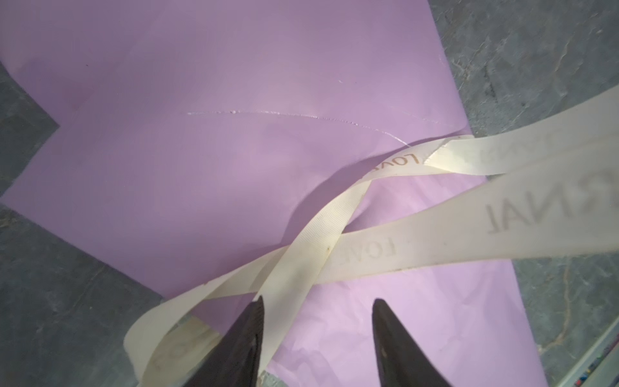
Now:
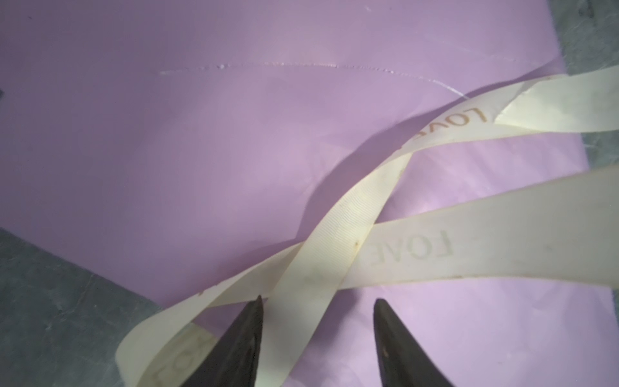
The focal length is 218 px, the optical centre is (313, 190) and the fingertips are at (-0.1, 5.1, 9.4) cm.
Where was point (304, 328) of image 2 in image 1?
[285, 316]
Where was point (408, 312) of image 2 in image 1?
[366, 303]
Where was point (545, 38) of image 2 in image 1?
[457, 110]
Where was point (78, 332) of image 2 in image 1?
[70, 334]
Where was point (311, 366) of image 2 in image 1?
[290, 351]
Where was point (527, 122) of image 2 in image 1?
[445, 165]
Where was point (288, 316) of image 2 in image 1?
[273, 308]
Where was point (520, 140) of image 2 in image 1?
[445, 177]
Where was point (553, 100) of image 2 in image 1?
[459, 152]
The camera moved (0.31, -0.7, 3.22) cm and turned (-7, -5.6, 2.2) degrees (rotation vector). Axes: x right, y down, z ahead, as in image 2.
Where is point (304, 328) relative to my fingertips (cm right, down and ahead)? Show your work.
In image 1: (285, 316)
Lens distortion: small
Corrected for the turn = (285, 316) rotated by (7, 5.6, -2.2) degrees = (312, 282)
Parallax in y = 282 - 328 = -46 px
Pixels from centre = 282 - 190 = 92 px
Depth = (focal length × move down - pixels from centre × move ahead) / parallax = (218 × (-0.7) - 92 × 3.22) / (-46) = (-152.6 - 296.24) / (-46) = -448.84 / (-46) = 9.8 cm
Right of the camera ≈ -0.4 cm
Down from the camera ≈ 5.8 cm
Offset = (right, down, depth) - fingertips = (-0.4, 5.8, 9.8) - (-0.1, 5.1, 9.4) = (-0.3, 0.7, 0.4) cm
If I closed now, would that point be between the fingertips? yes
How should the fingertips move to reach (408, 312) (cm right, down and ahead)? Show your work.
In image 1: (366, 303)
Lens distortion: small
Corrected for the turn = (366, 303) rotated by (7, 5.6, -2.2) degrees = (389, 271)
Parallax in y = 271 - 312 = -41 px
Pixels from centre = 271 - 190 = 81 px
Depth = (focal length × move down - pixels from centre × move ahead) / parallax = (218 × (-0.7) - 81 × 3.22) / (-41) = (-152.6 - 260.82) / (-41) = -413.42 / (-41) = 10.1 cm
Right of the camera ≈ 4.4 cm
Down from the camera ≈ 5.3 cm
Offset = (right, down, depth) - fingertips = (4.4, 5.3, 10.1) - (-0.1, 5.1, 9.4) = (4.5, 0.2, 0.7) cm
If I closed now, would that point be between the fingertips? maybe
